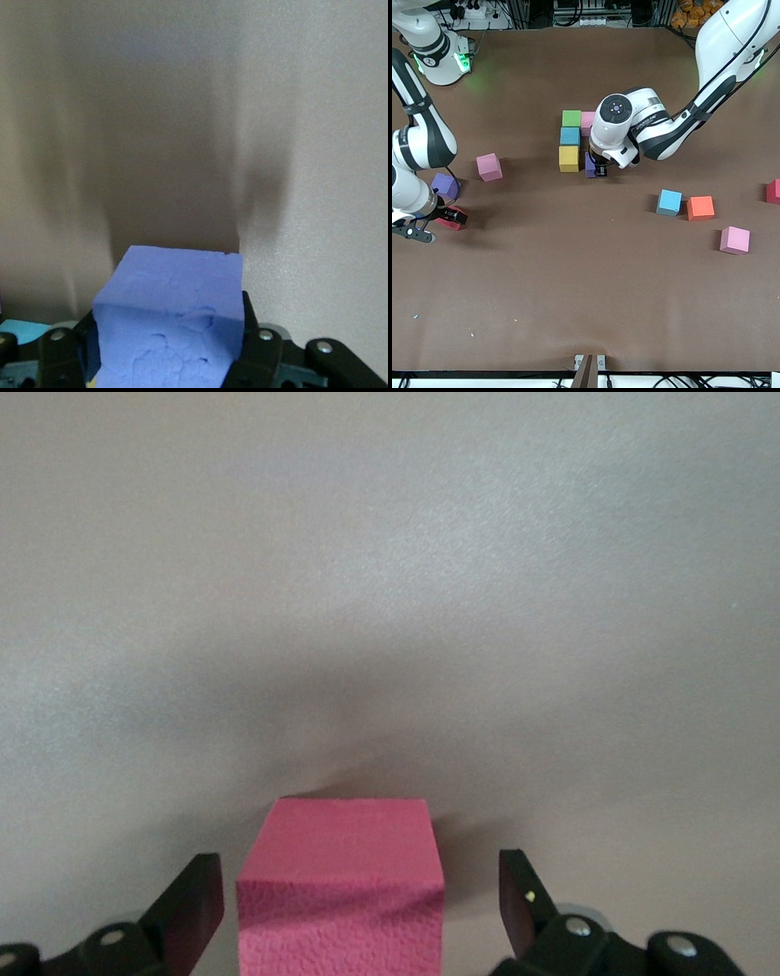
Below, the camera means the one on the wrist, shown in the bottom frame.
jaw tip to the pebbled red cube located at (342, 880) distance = 3.4cm.
